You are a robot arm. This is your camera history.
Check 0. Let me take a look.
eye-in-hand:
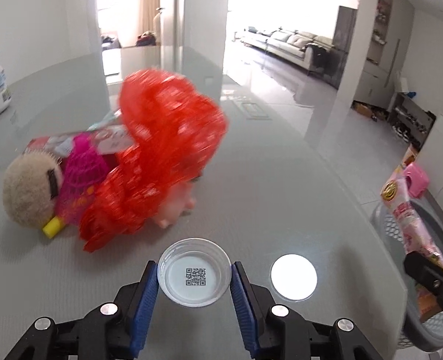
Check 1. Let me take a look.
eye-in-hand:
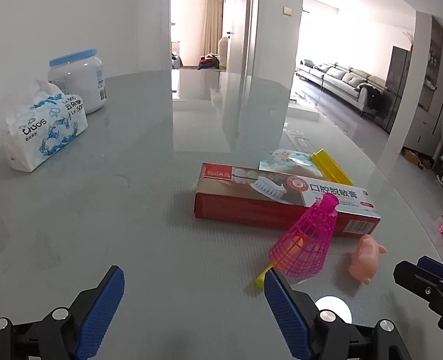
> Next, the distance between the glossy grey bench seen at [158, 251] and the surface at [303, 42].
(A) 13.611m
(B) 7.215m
(B)
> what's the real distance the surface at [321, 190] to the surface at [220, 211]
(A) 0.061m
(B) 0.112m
(B)
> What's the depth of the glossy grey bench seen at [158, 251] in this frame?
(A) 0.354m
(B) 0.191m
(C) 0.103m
(B)
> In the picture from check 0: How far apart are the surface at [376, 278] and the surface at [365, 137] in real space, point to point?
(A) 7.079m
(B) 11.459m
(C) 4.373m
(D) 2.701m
(D)
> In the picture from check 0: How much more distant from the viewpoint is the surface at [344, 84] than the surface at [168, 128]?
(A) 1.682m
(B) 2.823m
(B)
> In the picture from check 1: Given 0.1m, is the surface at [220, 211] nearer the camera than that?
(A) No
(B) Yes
(A)
